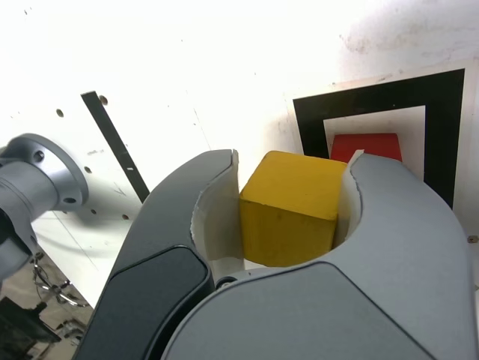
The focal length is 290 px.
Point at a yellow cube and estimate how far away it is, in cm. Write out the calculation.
Pixel: (293, 208)
Edges: (239, 203), (336, 218)
Apparent span = sqrt((336 - 239)**2 + (218 - 203)**2) = 98 px
True span ~ 3.7 cm
Depth = focal length * true span / apparent span = 290 * 3.7 / 98 = 10.9 cm
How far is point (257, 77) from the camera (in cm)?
20.3
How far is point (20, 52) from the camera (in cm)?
26.3
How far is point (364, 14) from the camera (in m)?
0.162
